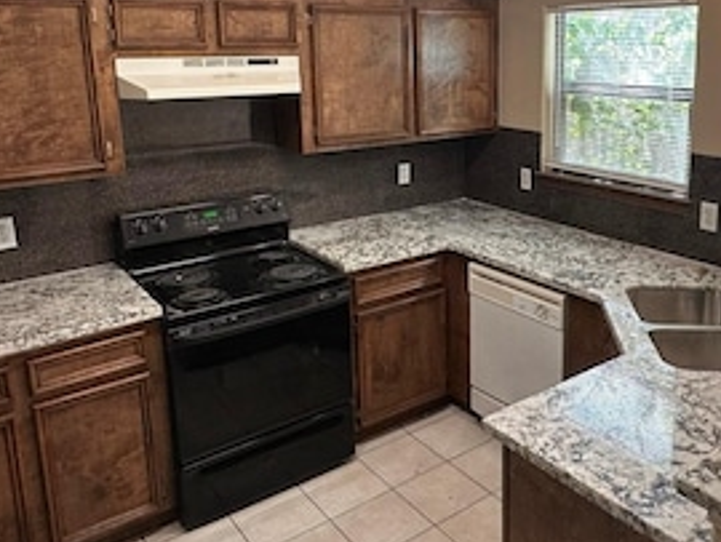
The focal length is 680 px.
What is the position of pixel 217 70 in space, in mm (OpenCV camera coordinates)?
(-562, -843, 2830)

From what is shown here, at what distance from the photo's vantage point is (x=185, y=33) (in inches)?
110

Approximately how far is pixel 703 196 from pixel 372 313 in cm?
160

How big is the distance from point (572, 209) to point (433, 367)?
109cm

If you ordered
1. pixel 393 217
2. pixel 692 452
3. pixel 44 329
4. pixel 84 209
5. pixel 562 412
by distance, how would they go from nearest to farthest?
1. pixel 692 452
2. pixel 562 412
3. pixel 44 329
4. pixel 84 209
5. pixel 393 217

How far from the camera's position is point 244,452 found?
3.00 metres

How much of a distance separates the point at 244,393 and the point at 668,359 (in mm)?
1653

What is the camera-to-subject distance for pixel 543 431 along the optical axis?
5.57 feet

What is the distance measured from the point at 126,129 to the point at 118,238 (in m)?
0.48

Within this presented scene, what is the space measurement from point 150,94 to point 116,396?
1.12 m

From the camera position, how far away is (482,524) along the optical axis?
2817 mm

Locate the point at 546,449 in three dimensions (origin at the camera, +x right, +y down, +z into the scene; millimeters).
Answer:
(455, 414, 1623)

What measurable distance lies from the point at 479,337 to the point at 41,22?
2.24 metres

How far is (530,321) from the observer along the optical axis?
2.94m

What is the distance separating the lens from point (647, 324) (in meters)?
2.40

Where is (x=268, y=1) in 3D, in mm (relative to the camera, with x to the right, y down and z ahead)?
(-378, -1185, 2901)

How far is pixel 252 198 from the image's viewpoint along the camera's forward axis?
3.38m

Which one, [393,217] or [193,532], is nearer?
[193,532]

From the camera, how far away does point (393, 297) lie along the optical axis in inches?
130

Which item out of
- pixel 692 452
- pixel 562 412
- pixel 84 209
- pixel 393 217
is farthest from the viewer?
pixel 393 217

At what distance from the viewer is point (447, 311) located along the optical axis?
3.47 meters

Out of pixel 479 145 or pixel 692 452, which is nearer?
pixel 692 452

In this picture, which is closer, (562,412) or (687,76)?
(562,412)
